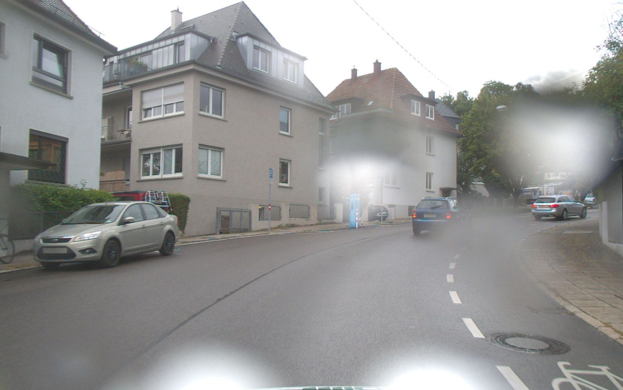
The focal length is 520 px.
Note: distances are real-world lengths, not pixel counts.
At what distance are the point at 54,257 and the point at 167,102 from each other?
16.8m

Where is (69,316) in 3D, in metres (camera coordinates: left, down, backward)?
(3.22, 1.54, -6.81)

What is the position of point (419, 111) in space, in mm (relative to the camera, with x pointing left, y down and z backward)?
(-8823, -6575, -44919)

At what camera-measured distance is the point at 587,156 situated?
43.4 ft

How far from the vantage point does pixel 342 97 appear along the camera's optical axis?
162 feet

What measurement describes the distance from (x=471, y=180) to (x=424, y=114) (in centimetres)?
1168

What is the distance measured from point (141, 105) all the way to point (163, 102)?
5.75ft

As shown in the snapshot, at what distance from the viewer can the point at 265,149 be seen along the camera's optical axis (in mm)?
30121

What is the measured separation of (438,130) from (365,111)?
24.2 ft

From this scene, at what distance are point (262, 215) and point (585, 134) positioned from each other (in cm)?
2054

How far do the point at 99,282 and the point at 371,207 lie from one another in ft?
95.4

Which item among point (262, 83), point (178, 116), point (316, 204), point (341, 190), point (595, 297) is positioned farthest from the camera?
point (341, 190)

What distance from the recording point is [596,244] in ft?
50.4

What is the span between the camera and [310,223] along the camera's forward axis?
31780mm

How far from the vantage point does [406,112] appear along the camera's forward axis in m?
43.4

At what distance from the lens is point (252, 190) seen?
2902 cm

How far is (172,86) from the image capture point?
27082 mm

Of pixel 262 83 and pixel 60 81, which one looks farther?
pixel 262 83

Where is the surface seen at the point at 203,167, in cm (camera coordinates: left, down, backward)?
(573, -116, -2648)

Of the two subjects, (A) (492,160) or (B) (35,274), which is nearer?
(B) (35,274)

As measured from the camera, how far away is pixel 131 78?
92.5 ft

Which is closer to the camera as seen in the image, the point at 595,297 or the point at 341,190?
the point at 595,297

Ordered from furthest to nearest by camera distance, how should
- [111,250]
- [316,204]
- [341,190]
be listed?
[341,190] → [316,204] → [111,250]
